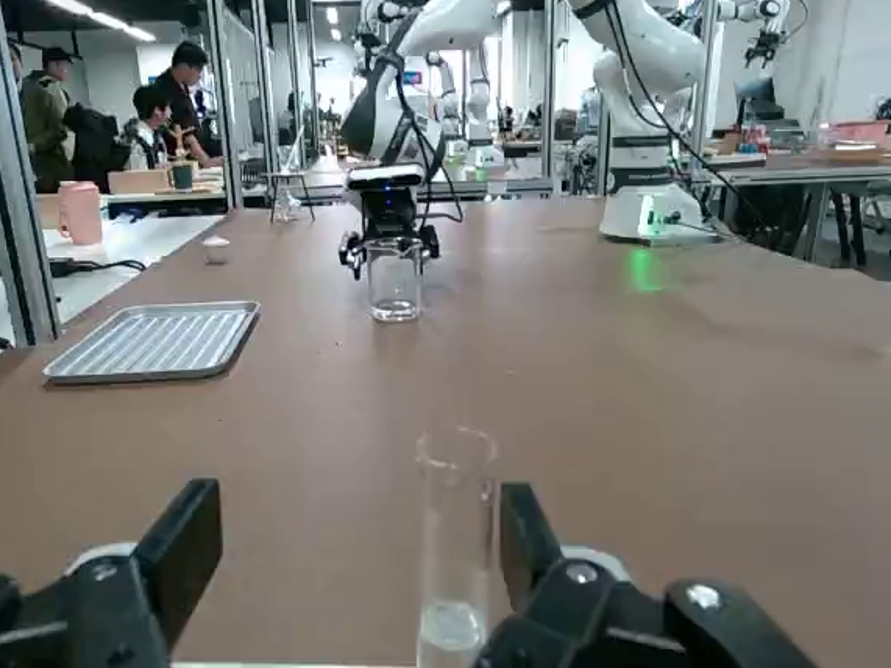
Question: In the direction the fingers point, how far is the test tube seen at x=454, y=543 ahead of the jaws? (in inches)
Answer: 3.3 in.

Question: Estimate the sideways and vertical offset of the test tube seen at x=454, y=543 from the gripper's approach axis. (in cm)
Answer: Move the gripper 3.2 cm to the right and 5.9 cm down.

